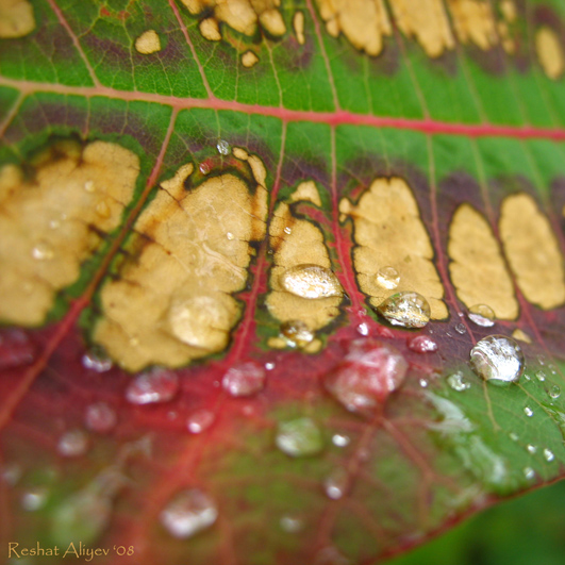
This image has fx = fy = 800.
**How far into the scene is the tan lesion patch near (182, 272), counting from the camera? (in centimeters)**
5.5 centimeters

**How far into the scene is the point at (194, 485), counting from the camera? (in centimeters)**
4.9 centimeters

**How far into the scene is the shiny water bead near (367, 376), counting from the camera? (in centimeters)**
5.5 centimeters

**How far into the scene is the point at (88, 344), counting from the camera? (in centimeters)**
5.1 centimeters

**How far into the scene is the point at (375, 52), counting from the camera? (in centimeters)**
7.2 centimeters

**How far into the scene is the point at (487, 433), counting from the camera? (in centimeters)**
5.6 centimeters

